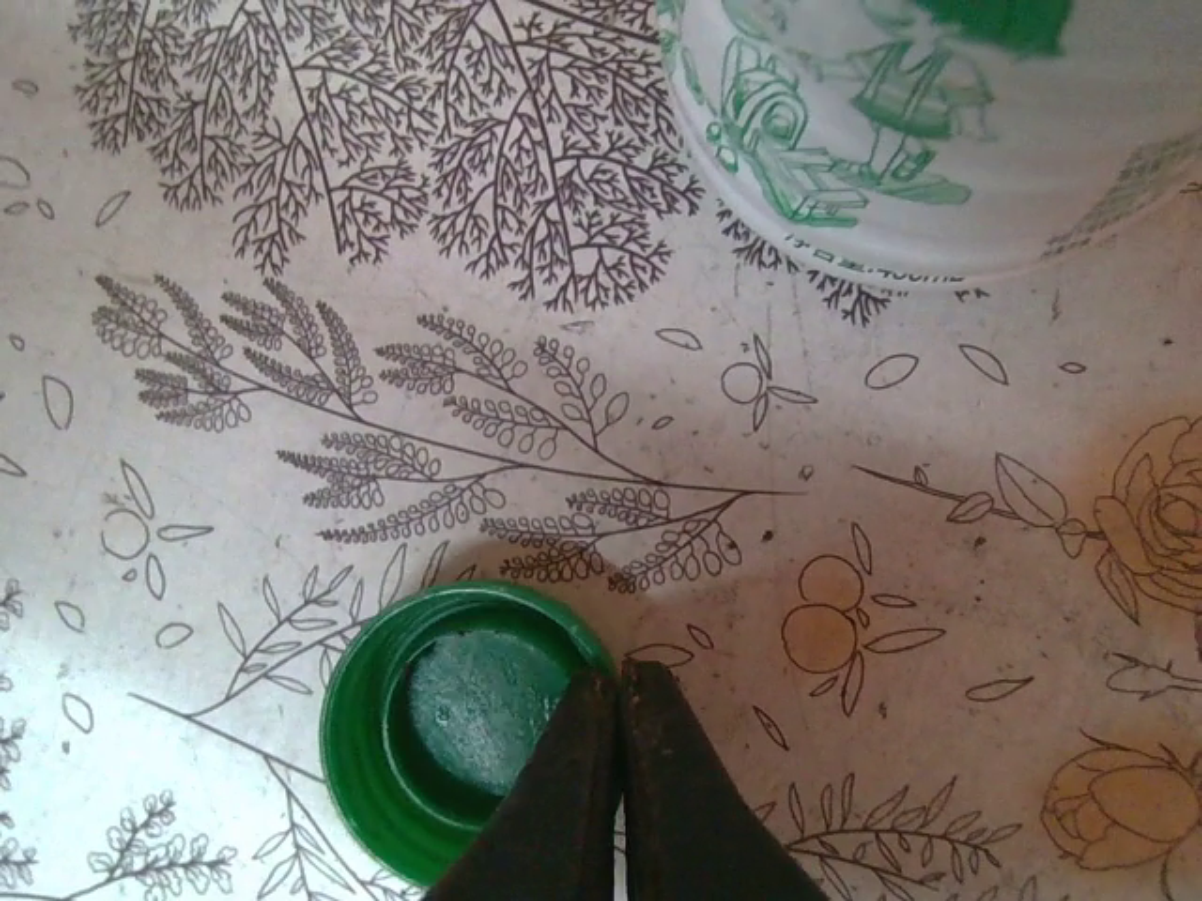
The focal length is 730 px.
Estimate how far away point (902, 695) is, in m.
0.10
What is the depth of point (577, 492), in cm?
10.5
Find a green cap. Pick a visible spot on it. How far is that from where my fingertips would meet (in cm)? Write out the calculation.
Where the fingertips would meet: pixel (619, 702), depth ≈ 9.6 cm
Green cap: pixel (444, 693), depth ≈ 10.3 cm
Ahead = object depth - fingertip depth = 10.3 - 9.6 = 0.7 cm
Right of the fingertips ≈ -2.5 cm
Down from the fingertips ≈ 0.1 cm
Distance = √(ahead² + right² + down²) = √(0.7² + (-2.5)² + 0.1²) = 2.6 cm
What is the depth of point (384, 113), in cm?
10.9
